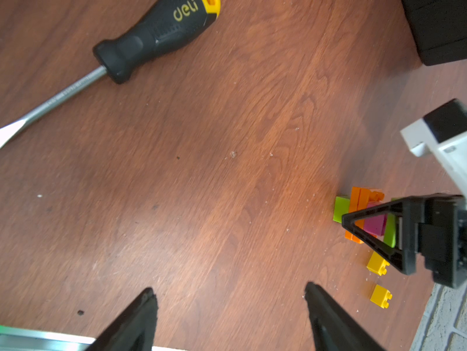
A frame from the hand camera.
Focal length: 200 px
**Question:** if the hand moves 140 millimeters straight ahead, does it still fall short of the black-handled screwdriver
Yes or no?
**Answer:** No.

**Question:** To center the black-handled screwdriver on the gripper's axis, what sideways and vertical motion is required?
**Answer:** Left 37 millimeters / up 115 millimeters.

